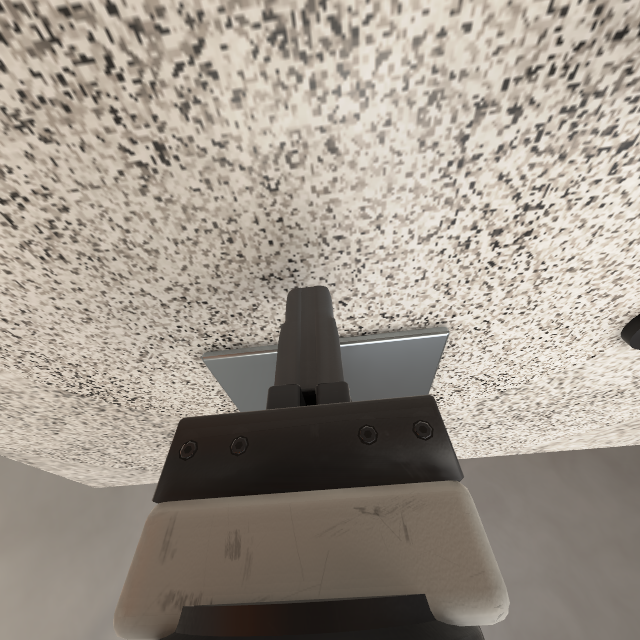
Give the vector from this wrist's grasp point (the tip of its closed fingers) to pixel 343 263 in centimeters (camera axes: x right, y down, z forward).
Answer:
(1.8, -2.2, 1.7)

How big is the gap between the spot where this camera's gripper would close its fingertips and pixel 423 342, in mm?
100

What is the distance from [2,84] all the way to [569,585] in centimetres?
374.4

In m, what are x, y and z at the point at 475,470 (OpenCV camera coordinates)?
(1.653, 1.600, 2.795)

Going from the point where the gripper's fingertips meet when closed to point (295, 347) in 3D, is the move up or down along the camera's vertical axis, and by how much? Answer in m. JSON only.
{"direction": "down", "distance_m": 0.020}

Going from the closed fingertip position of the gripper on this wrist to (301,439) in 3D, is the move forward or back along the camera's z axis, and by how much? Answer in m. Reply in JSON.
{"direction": "back", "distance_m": 0.066}

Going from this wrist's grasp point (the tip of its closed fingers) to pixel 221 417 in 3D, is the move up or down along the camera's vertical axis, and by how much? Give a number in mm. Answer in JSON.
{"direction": "down", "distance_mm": 36}

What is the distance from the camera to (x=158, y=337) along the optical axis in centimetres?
18.4

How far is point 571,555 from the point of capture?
2274mm

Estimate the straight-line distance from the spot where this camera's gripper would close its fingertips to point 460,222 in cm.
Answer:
8.5

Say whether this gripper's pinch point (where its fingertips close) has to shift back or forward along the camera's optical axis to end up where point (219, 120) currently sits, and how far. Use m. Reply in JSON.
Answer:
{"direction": "back", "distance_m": 0.030}

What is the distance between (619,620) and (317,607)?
3.76m

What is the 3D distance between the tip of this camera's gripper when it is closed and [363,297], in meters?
0.05

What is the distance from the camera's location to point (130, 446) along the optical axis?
319 mm

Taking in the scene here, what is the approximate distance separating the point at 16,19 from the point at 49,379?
0.23 meters

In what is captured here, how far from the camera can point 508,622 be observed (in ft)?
6.76

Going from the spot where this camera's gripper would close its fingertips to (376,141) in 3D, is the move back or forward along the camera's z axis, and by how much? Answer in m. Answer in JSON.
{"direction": "back", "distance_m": 0.023}

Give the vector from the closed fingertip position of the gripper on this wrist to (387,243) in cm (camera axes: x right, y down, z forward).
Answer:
(4.1, -3.1, 1.0)

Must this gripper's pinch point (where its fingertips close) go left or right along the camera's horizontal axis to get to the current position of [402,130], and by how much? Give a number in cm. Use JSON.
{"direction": "right", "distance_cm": 3.8}

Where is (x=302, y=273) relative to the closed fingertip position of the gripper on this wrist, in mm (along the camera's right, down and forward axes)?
(-5, -17, 21)
